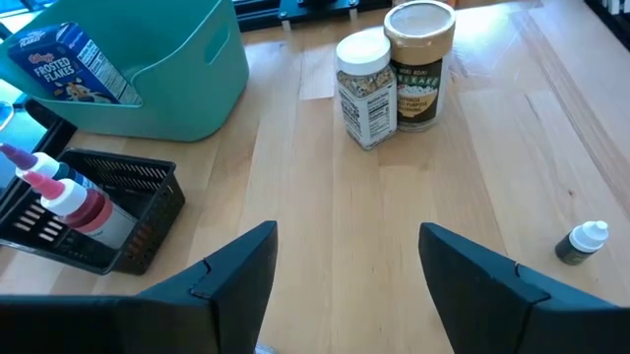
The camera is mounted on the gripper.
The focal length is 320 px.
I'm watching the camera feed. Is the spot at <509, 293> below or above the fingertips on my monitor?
Below.
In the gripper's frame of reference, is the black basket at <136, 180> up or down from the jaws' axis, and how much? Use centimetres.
Down: 6.3 cm.
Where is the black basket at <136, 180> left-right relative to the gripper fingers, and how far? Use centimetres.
Left: 20.9 cm.
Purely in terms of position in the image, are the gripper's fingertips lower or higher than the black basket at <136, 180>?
Lower.
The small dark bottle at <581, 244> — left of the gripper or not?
Nope.
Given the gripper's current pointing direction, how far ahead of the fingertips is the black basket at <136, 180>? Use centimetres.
22.8 cm.
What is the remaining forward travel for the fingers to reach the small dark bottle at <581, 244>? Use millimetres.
94 mm.
